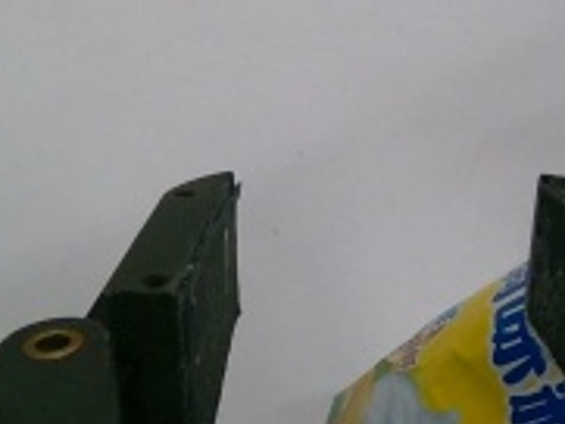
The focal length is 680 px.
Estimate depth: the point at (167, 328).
Approximately 77 mm
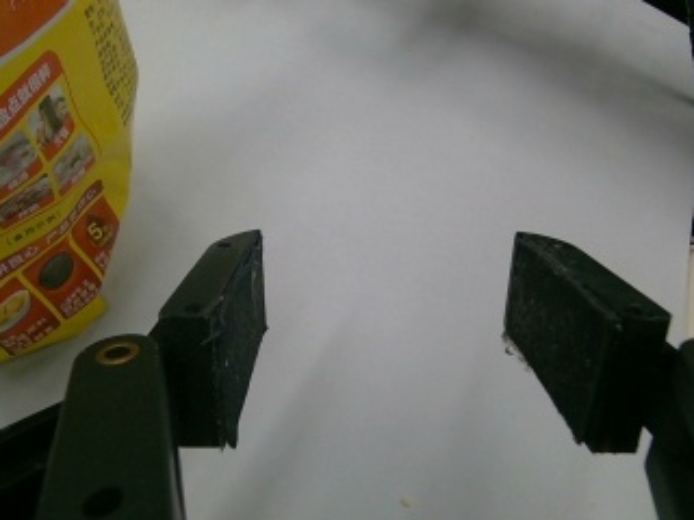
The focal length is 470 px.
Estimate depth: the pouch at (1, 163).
Approximately 104 mm
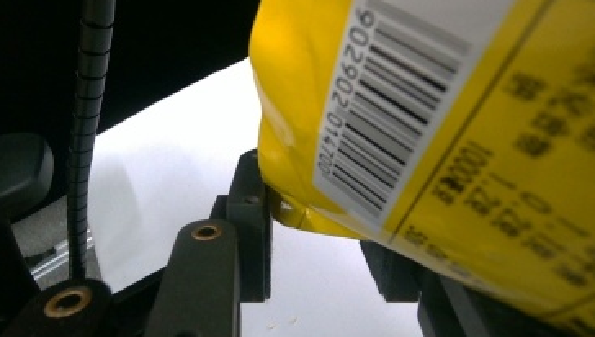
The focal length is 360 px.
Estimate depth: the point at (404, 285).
Approximately 89 mm
